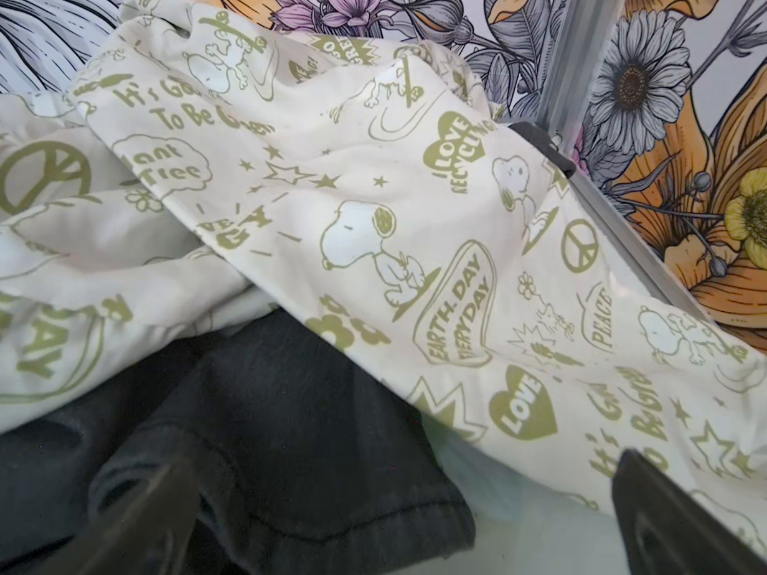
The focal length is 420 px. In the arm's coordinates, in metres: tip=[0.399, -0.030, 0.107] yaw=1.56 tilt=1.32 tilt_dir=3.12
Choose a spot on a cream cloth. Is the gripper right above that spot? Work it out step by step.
Cream cloth: pixel (335, 165)
Going straight down, the gripper lands at: (390, 550)
Gap right in the image ≈ -0.032 m
Gap up in the image ≈ 0.144 m
Image right, in the arm's axes = (cos(yaw), sin(yaw)) = (cos(1.56), sin(1.56)) = (0.011, 1.000)
Image up, in the arm's axes = (-sin(yaw), cos(yaw)) = (-1.000, 0.011)
Move = gap right × image right + gap up × image up = -0.032 × (0.011, 1.000) + 0.144 × (-1.000, 0.011) = (-0.144, -0.030) m
Goal = tip + move = (0.399, -0.030) + (-0.144, -0.030) = (0.255, -0.060) m
Distance to move = √((-0.144)² + (-0.030)²) = 0.147 m
Lined up (within 0.02 m)? 0.147 ≥ 0.02, so no
